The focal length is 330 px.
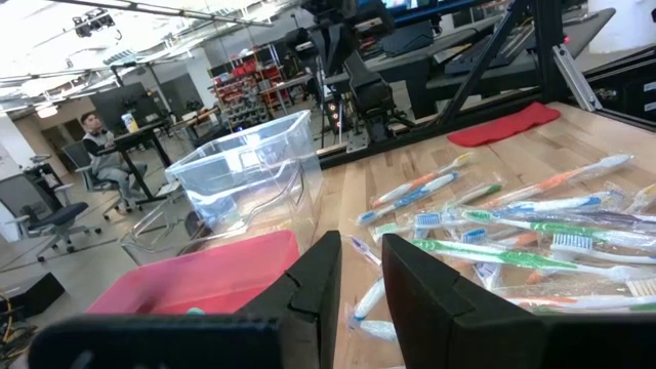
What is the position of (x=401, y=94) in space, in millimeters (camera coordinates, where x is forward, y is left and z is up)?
(941, -200, 263)

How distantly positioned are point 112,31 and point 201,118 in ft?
5.01

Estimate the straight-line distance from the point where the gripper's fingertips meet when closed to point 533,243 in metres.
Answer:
0.23

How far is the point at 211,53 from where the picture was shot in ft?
13.75

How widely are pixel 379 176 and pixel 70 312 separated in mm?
2799

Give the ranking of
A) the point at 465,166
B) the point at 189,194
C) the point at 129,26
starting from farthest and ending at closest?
the point at 129,26, the point at 189,194, the point at 465,166

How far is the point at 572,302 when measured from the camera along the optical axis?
21.8 centimetres

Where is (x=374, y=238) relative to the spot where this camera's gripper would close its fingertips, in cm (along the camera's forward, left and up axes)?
(25.1, -3.7, -3.6)

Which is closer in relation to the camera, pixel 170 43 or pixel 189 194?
pixel 189 194

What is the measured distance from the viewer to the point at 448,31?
1.12m

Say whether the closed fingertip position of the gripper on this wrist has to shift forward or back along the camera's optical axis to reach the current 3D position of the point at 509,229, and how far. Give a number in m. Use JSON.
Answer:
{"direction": "forward", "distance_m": 0.184}

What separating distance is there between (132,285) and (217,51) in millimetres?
4359

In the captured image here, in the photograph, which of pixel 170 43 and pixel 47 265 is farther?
pixel 170 43

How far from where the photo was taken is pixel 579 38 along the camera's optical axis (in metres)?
0.80

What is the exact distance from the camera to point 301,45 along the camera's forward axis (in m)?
0.59

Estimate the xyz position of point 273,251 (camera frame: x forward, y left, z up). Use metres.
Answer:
(0.376, 0.065, -0.073)

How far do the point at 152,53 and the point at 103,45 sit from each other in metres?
0.54

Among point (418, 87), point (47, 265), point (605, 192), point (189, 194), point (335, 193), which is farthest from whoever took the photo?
point (47, 265)

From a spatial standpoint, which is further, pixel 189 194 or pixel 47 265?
pixel 47 265

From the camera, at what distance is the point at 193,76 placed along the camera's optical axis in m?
4.25

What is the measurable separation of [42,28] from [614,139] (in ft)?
17.25

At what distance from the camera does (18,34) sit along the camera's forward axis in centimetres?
373.1

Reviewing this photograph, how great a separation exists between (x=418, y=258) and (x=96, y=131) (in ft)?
14.08

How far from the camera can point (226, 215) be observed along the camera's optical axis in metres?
0.56

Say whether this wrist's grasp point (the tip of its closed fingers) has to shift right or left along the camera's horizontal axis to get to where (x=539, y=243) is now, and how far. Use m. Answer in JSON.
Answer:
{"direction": "right", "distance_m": 0.161}

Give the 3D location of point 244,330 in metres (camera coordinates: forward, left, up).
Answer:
(0.035, 0.009, -0.015)

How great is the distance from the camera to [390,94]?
69.1 cm
